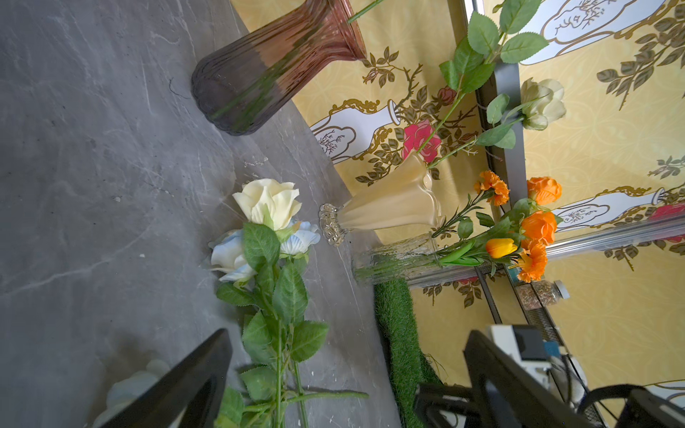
fingertip advance needed to reach the pale blue rose @ (305, 237)	219mm.
fingers to the bloom @ (265, 197) forward along the gripper's axis	186mm.
the pale blue rose @ (305, 237) horizontal side vs hand	Left.
lateral gap from the fingertips to the bloom @ (265, 197)	90mm left.
